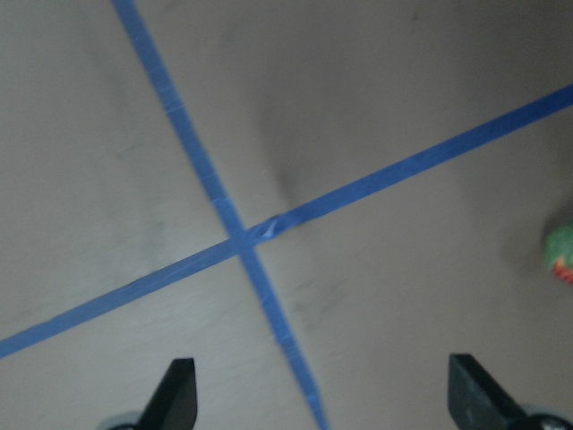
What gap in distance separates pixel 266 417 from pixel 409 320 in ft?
0.341

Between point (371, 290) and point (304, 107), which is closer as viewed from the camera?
point (304, 107)

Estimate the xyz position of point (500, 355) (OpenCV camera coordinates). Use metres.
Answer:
(0.123, 0.081, 0.241)

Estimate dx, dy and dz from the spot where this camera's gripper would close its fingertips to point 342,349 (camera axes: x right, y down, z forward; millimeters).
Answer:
(19, 19, 80)

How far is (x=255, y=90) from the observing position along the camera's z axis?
209mm

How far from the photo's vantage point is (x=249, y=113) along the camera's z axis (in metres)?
0.211

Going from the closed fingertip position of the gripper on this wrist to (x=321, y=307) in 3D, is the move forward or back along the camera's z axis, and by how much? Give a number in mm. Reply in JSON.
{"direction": "forward", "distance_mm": 74}

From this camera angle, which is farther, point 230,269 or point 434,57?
point 230,269

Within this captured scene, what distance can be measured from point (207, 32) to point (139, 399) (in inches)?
8.28

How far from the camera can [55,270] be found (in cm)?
23.1

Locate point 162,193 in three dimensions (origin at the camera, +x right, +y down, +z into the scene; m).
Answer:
(-0.067, -0.012, 0.221)

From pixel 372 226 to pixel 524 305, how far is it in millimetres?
99

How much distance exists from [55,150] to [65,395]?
14.6 centimetres

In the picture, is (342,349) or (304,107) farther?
(342,349)

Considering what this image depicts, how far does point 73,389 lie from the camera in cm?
24.7

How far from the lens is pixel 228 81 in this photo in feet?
0.682

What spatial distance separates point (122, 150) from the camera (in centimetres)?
21.6

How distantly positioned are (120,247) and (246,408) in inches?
4.75

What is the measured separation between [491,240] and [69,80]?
23.6 cm

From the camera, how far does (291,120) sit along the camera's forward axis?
0.212 m

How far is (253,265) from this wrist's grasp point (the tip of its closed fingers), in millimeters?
81

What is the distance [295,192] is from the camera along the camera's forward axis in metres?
0.220

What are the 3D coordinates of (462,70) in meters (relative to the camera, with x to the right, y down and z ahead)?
(0.087, -0.073, 0.206)

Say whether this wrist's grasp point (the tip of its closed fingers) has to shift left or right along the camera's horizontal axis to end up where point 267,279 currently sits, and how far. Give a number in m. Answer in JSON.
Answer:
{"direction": "left", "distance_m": 0.024}

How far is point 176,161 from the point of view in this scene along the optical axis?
217 millimetres
